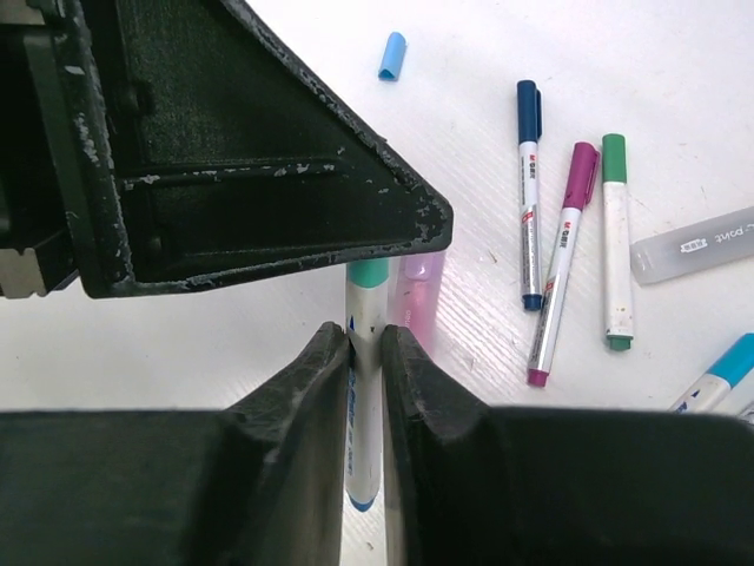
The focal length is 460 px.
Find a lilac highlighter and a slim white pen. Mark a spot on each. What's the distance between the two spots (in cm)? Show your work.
Lilac highlighter: pixel (420, 271), depth ≈ 25.4 cm
Slim white pen: pixel (619, 301), depth ≈ 23.7 cm
Difference in the image plane ≈ 10.2 cm
Depth difference = 25.4 - 23.7 = 1.7 cm
Straight-line distance = √(difference in the image plane² + depth difference²) = √(10.2² + 1.7²) = 10.3 cm
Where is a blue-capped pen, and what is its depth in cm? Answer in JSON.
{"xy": [530, 99], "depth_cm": 27.5}
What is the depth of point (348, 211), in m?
0.113
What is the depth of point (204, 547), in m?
0.031
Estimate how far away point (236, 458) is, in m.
0.037
